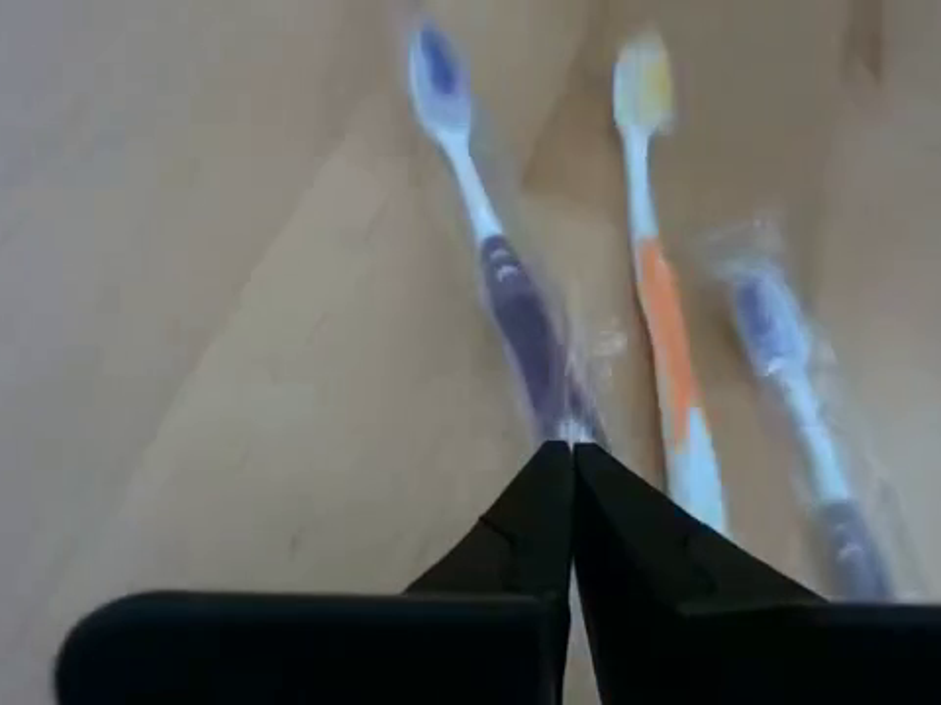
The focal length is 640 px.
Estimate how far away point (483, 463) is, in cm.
14.2
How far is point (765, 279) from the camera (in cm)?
18.7
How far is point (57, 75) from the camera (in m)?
0.15
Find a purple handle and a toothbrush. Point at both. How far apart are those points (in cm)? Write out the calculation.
Purple handle: at (561, 408), depth: about 15.2 cm
Toothbrush: at (643, 79), depth: about 20.8 cm
Difference across the image: about 10.9 cm
Depth difference = 20.8 - 15.2 = 5.6 cm
Distance = sqrt(difference across the image^2 + depth difference^2) = sqrt(10.9^2 + 5.6^2) = 12.3 cm
